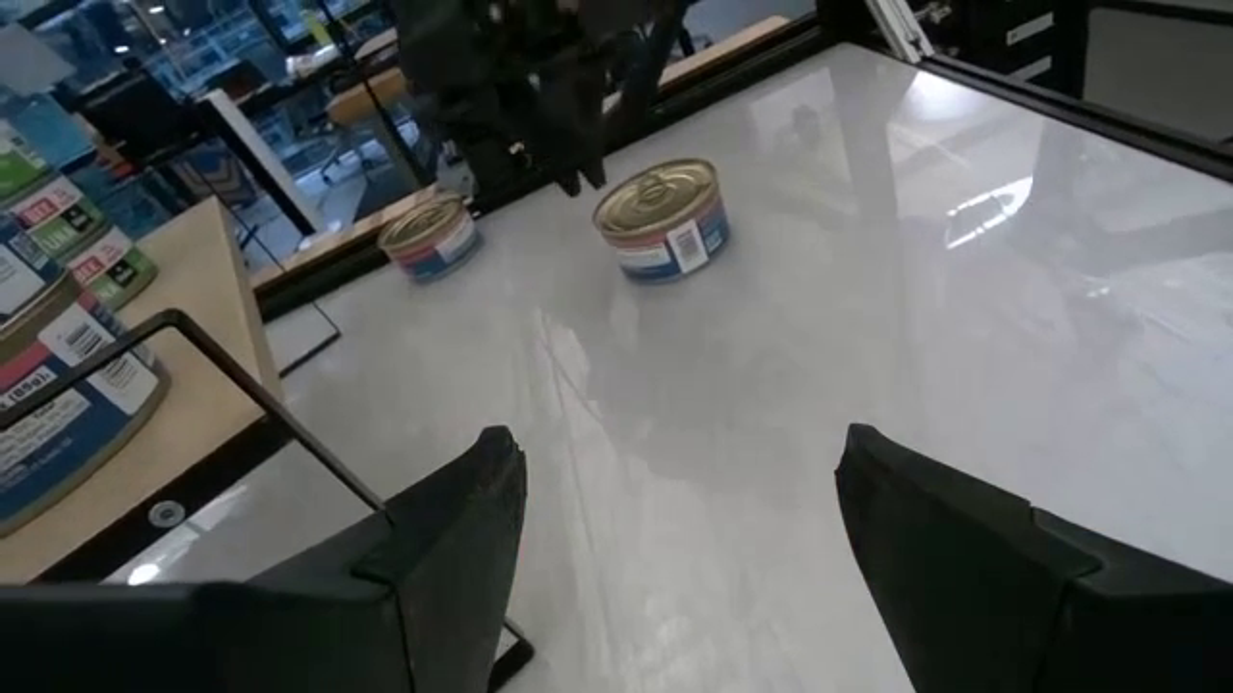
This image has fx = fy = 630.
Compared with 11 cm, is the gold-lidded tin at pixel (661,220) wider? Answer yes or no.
no

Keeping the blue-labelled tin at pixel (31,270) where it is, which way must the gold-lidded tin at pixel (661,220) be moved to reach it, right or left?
left

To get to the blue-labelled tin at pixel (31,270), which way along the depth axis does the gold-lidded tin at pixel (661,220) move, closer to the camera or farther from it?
closer

